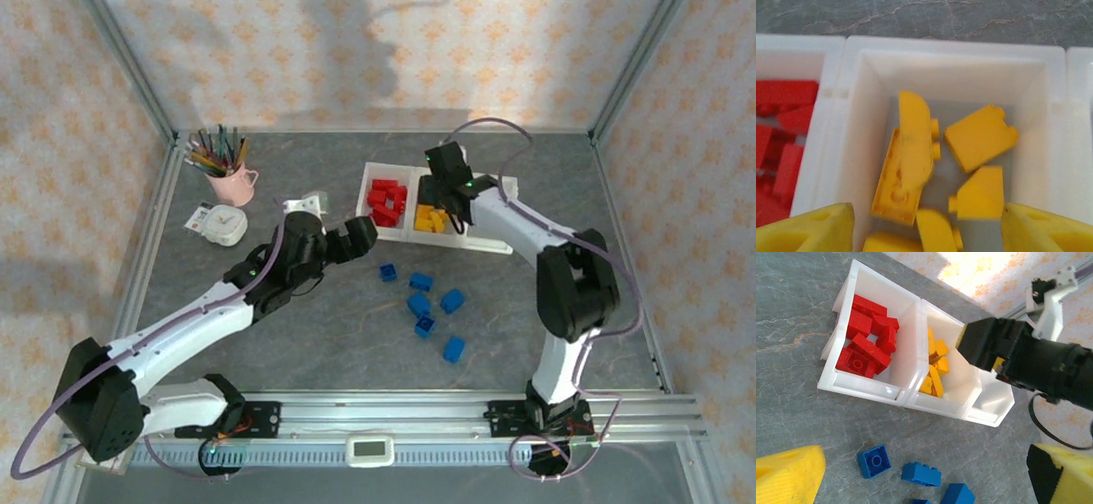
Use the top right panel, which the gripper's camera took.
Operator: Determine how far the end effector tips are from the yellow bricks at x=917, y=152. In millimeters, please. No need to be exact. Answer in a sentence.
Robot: The Euclidean distance from the gripper fingertips to the yellow bricks at x=917, y=152 is 72 millimetres.
